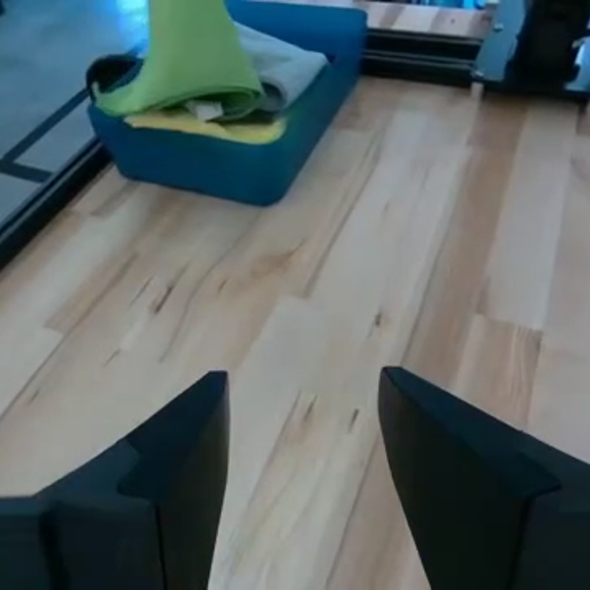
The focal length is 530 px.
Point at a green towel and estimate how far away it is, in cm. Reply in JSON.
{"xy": [199, 66], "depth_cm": 39.3}
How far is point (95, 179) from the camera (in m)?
0.508
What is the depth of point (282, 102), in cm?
42.0
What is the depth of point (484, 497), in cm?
6.6
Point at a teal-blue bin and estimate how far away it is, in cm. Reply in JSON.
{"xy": [245, 172], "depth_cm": 43.0}
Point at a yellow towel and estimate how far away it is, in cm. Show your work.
Location: (256, 133)
Opposite edges: (126, 121), (283, 132)
Apparent size = √((283 − 126)² + (132 − 121)²) = 157 px
Real size ≈ 12.8 cm
Depth = focal length × real size / apparent size = 530 × 12.8 / 157 = 43.2 cm
